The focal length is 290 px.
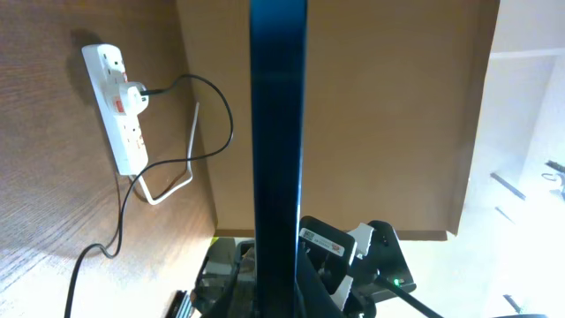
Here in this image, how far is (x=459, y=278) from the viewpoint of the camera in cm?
292.2

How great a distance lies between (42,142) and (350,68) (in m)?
0.680

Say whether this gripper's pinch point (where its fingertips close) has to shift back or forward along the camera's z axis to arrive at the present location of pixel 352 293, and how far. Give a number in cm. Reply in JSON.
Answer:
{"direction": "forward", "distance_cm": 18.5}

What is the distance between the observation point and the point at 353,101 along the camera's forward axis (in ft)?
2.645

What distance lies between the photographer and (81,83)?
1.336 ft

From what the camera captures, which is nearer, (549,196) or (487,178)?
(549,196)

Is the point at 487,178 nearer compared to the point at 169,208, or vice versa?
the point at 169,208

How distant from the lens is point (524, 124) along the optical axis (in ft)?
7.692

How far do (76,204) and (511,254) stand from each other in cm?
355.3

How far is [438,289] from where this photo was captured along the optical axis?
2982mm

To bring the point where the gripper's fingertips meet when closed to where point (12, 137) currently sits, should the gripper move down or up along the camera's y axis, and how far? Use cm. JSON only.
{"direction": "up", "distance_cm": 5.8}

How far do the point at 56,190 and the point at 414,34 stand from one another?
0.822m

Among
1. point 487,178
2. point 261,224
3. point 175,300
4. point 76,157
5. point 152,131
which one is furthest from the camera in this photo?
point 487,178

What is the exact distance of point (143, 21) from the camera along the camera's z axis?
0.583 m

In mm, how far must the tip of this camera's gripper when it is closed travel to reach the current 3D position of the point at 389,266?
202

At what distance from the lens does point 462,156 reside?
85.3 cm

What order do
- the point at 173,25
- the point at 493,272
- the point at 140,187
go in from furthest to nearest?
the point at 493,272 → the point at 173,25 → the point at 140,187

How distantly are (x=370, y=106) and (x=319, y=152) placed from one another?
0.197m

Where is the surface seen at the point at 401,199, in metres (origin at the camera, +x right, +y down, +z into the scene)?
(0.378, 0.127, 0.916)

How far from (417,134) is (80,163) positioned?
807 mm

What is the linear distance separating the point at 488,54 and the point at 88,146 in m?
0.931

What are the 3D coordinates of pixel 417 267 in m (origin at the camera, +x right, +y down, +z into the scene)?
(1.364, 1.095, 2.899)

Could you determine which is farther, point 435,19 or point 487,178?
point 487,178

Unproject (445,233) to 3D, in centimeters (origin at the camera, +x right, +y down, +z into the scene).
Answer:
(54.1, 24.7, 94.8)

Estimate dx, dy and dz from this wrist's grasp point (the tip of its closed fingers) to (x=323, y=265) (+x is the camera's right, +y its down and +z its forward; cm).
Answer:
(2.8, 3.8, 9.9)

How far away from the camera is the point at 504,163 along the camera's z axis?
8.169 ft

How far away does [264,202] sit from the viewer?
0.061 meters
